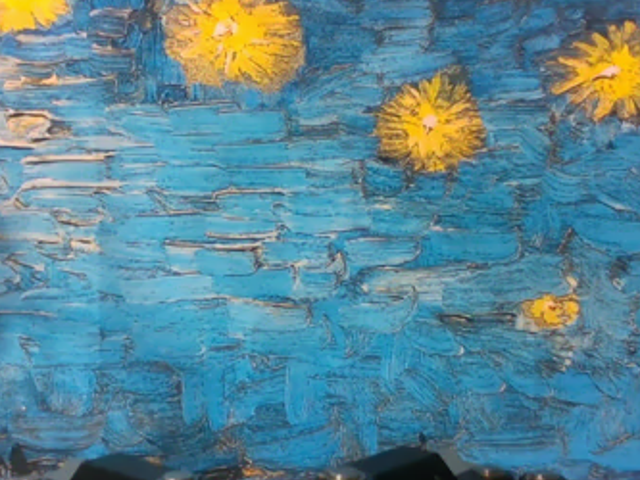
The point at (610, 248) appears at a camera distance of 17.1 inches.
The point at (398, 4) has a depth from the camera of 16.7 inches.
The point at (281, 27) is at a depth of 16.5 inches.
The distance from the point at (58, 114) to the point at (281, 27) is 4.6 inches.
